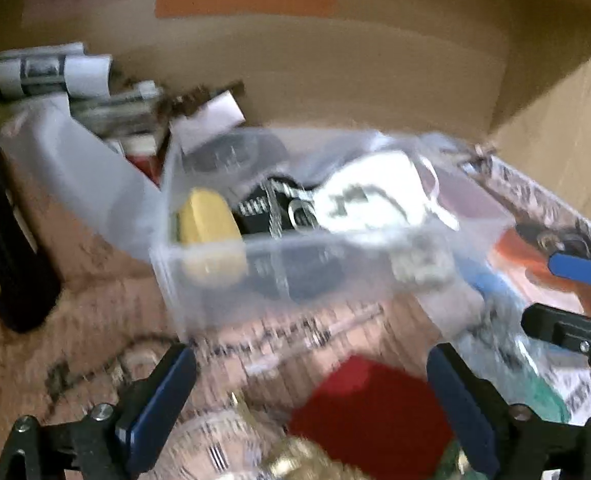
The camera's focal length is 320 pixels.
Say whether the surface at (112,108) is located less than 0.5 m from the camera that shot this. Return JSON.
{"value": true}
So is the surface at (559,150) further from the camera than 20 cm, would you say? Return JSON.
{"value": true}
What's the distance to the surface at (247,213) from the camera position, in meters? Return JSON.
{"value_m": 0.224}
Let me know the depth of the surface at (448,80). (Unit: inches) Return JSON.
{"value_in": 15.3}
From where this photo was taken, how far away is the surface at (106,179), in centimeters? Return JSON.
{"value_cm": 22.5}
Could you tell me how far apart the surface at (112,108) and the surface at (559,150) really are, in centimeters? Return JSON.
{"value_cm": 54.4}
